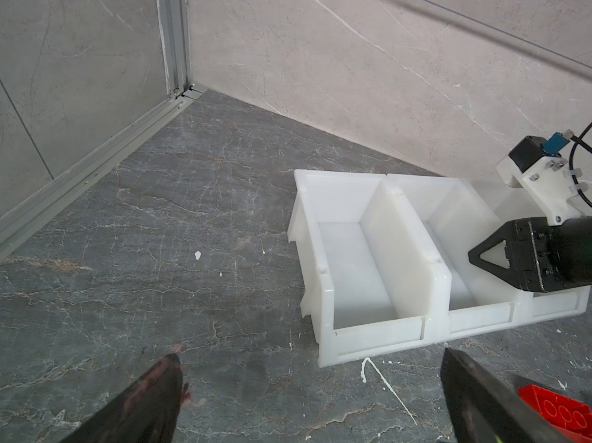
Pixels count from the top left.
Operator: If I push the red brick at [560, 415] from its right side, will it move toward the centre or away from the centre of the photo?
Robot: toward the centre
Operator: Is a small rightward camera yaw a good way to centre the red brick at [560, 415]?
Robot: yes
